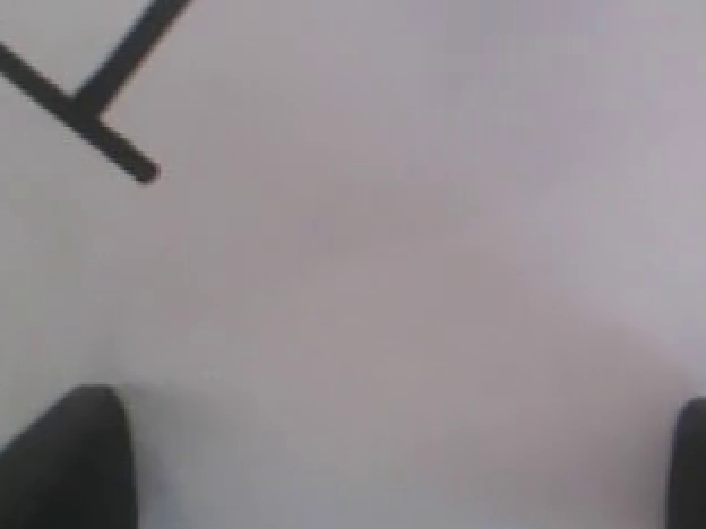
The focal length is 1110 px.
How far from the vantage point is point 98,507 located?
11.0 cm

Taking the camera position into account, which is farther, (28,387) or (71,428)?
(28,387)

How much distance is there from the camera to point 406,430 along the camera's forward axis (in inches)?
5.30

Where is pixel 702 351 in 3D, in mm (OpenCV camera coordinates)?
(41, 10, 131)

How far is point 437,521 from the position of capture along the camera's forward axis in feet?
0.45

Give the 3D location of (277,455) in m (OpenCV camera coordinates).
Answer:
(-0.009, 0.023, 0.136)

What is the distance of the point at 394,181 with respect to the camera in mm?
128

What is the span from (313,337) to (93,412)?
0.03 metres

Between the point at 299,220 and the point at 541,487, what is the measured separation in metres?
0.04

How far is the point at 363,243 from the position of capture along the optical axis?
0.13m

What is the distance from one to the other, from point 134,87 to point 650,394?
7.0 cm

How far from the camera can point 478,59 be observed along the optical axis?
12.5 cm

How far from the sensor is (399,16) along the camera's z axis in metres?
0.12

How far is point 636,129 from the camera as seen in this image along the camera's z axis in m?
0.13

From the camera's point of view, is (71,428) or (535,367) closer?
(71,428)

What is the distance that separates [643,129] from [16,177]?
7.2cm

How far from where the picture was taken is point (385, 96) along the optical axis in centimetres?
12.6

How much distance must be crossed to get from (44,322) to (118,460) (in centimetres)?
2.6

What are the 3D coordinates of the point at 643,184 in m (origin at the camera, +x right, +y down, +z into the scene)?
(0.034, -0.009, 0.127)

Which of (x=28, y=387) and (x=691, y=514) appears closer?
(x=691, y=514)
